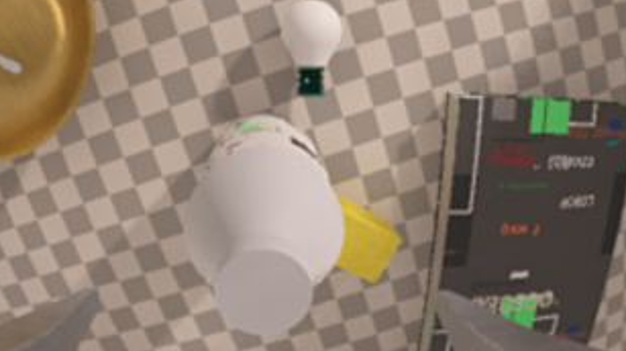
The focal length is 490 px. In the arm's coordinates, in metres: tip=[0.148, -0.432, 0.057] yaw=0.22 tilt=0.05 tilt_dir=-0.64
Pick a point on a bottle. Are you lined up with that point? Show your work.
Bottle: pixel (264, 209)
Going straight down, the gripper lands at: (265, 295)
Gap right in the picture ≈ -0.001 m
Gap up in the picture ≈ 0.019 m
Picture right, in the arm's axes = (cos(yaw), sin(yaw)) = (cos(0.22), sin(0.22)) = (0.976, 0.218)
Picture up, in the arm's axes = (-sin(yaw), cos(yaw)) = (-0.218, 0.976)
Move = gap right · picture right + gap up · picture up = -0.001 · (0.976, 0.218) + 0.019 · (-0.218, 0.976) = (-0.005, 0.018) m
New position = tip + move = (0.148, -0.432) + (-0.005, 0.018) = (0.143, -0.414) m
Length of the move = √((-0.005)² + 0.018²) = 0.019 m
Lined up (within 0.02 m)? 0.019 < 0.02, so yes
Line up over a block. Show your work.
Block: pixel (366, 241)
Going straight down, the gripper lands at: (265, 295)
Gap right in the picture ≈ 0.058 m
Gap up in the picture ≈ -0.039 m (measured in the arm's xy plane; from this camera angle, the point appears above the landing spot)
Picture right, in the arm's axes = (cos(yaw), sin(yaw)) = (cos(0.22), sin(0.22)) = (0.976, 0.218)
Picture up, in the arm's axes = (-sin(yaw), cos(yaw)) = (-0.218, 0.976)
Move = gap right · picture right + gap up · picture up = 0.058 · (0.976, 0.218) + (-0.039) · (-0.218, 0.976) = (0.065, -0.025) m
New position = tip + move = (0.148, -0.432) + (0.065, -0.025) = (0.213, -0.457) m
Length of the move = √(0.065² + (-0.025)²) = 0.070 m
Lined up before the move (within 0.02 m)? 0.070 ≥ 0.02, so no
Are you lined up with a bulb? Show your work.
Bulb: pixel (310, 41)
Going straight down, the gripper lands at: (265, 295)
Gap right in the picture ≈ 0.024 m
Gap up in the picture ≈ 0.076 m
Picture right, in the arm's axes = (cos(yaw), sin(yaw)) = (cos(0.22), sin(0.22)) = (0.976, 0.218)
Picture up, in the arm's axes = (-sin(yaw), cos(yaw)) = (-0.218, 0.976)
Move = gap right · picture right + gap up · picture up = 0.024 · (0.976, 0.218) + 0.076 · (-0.218, 0.976) = (0.007, 0.079) m
New position = tip + move = (0.148, -0.432) + (0.007, 0.079) = (0.155, -0.353) m
Length of the move = √(0.007² + 0.079²) = 0.079 m
Lined up (within 0.02 m)? 0.079 ≥ 0.02, so no
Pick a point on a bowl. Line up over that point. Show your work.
Bowl: pixel (17, 19)
Going straight down, the gripper lands at: (265, 295)
Gap right in the picture ≈ -0.160 m
Gap up in the picture ≈ 0.096 m
Picture right, in the arm's axes = (cos(yaw), sin(yaw)) = (cos(0.22), sin(0.22)) = (0.976, 0.218)
Picture up, in the arm's axes = (-sin(yaw), cos(yaw)) = (-0.218, 0.976)
Move = gap right · picture right + gap up · picture up = -0.160 · (0.976, 0.218) + 0.096 · (-0.218, 0.976) = (-0.177, 0.059) m
New position = tip + move = (0.148, -0.432) + (-0.177, 0.059) = (-0.029, -0.373) m
Length of the move = √((-0.177)² + 0.059²) = 0.187 m
Lined up before the move (within 0.02 m)? 0.187 ≥ 0.02, so no
